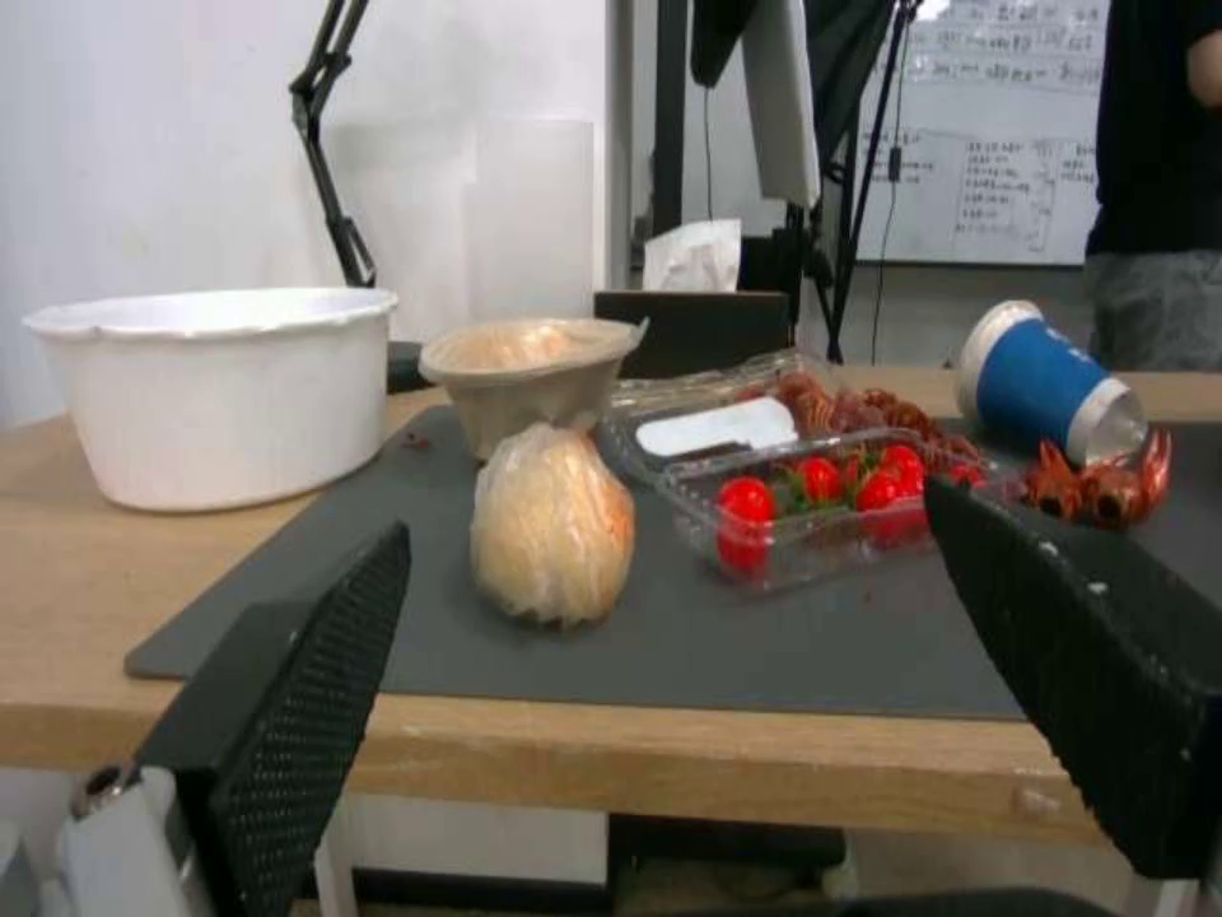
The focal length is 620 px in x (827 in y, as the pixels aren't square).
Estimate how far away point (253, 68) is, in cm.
79.4
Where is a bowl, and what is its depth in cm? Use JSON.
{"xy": [227, 399], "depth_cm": 36.9}
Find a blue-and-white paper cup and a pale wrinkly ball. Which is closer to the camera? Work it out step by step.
Blue-and-white paper cup: at (1029, 383), depth ≈ 48.8 cm
Pale wrinkly ball: at (554, 526), depth ≈ 26.6 cm
Comparison: 26.6 < 48.8
Closer to the camera: pale wrinkly ball
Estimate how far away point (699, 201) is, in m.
2.617
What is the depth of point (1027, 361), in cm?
49.2
